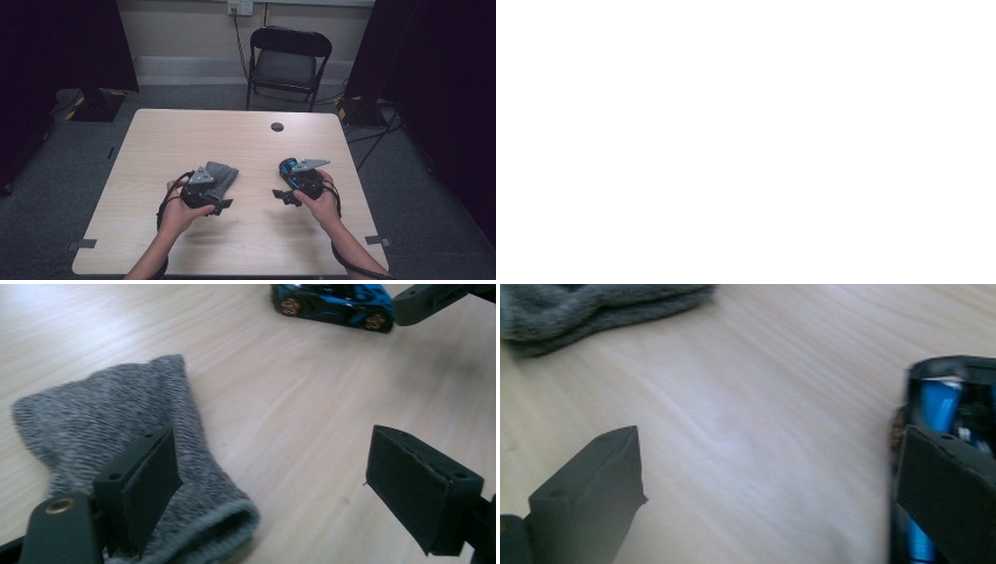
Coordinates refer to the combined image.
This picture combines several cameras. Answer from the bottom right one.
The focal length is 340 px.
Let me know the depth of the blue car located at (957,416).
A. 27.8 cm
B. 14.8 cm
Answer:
B.
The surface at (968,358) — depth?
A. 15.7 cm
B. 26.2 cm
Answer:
A.
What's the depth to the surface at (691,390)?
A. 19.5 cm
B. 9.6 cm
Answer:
A.
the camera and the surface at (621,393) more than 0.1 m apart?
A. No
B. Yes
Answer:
B.
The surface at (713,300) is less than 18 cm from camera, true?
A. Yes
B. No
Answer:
B.
